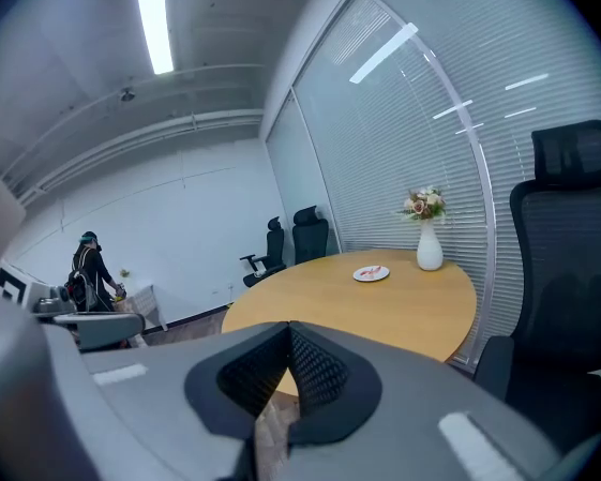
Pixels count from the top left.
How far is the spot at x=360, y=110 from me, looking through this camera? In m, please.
0.817 m
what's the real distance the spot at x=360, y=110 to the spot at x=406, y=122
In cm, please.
32.1 cm
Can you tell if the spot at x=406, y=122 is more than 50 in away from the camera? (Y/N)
N
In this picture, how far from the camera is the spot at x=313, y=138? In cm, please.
128.4 cm
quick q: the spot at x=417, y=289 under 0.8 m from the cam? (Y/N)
Y
